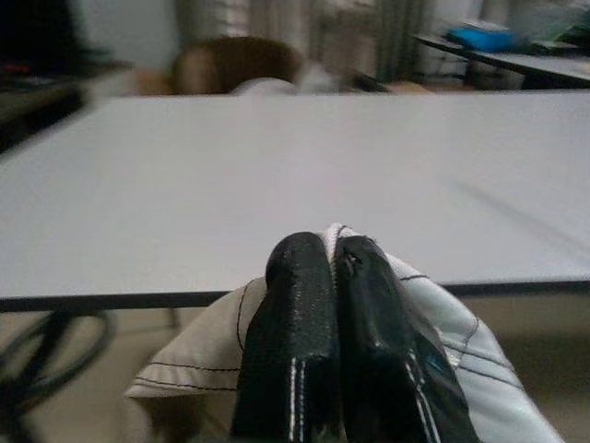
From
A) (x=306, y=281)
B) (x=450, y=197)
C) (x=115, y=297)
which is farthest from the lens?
(x=450, y=197)

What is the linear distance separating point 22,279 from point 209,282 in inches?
5.87

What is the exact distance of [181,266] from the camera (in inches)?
11.73

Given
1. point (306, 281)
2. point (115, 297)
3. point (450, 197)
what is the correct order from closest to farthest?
1. point (306, 281)
2. point (115, 297)
3. point (450, 197)

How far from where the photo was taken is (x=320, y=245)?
87 mm

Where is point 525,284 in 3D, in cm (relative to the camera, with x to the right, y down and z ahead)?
(17.3, 4.4, 28.2)

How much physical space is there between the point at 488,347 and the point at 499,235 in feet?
0.897

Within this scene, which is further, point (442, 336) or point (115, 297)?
point (115, 297)

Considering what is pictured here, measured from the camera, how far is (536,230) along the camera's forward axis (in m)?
0.340

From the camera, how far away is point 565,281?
28.3 centimetres

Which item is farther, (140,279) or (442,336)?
(140,279)

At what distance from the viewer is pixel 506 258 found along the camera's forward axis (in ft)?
0.997

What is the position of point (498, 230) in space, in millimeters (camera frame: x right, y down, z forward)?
(184, 4, 340)

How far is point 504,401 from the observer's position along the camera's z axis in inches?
3.42

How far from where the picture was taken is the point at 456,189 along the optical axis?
16.09 inches

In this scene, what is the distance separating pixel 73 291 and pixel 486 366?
28.3 cm

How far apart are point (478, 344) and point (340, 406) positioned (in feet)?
0.149

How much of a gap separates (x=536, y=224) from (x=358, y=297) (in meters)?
0.351

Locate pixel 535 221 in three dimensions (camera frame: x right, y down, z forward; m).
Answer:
(0.226, -0.004, 0.353)

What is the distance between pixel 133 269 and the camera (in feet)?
0.969

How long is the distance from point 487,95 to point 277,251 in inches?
39.30

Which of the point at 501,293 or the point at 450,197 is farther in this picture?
the point at 450,197

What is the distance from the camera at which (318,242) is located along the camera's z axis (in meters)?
0.088
